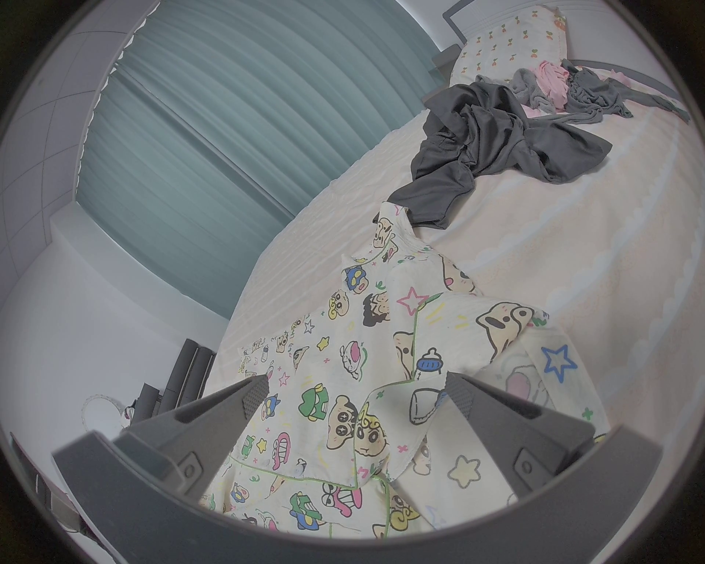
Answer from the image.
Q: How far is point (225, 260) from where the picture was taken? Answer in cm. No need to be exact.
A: 162
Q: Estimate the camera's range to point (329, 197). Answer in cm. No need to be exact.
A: 82
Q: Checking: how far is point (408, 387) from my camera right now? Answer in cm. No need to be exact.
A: 12
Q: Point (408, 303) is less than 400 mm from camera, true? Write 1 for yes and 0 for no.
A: 1
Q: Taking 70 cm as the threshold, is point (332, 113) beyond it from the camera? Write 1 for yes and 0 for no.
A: 1
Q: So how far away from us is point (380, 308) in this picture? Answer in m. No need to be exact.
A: 0.21
